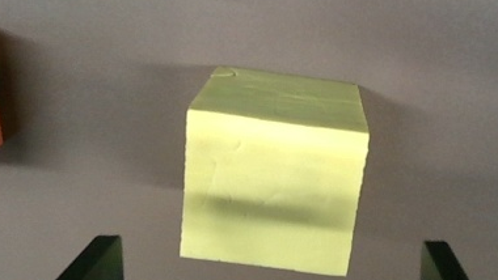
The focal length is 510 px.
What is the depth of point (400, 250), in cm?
25.4
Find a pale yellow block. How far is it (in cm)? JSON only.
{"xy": [278, 141], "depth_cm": 17.7}
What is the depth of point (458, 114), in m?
0.233
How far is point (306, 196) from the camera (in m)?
0.182
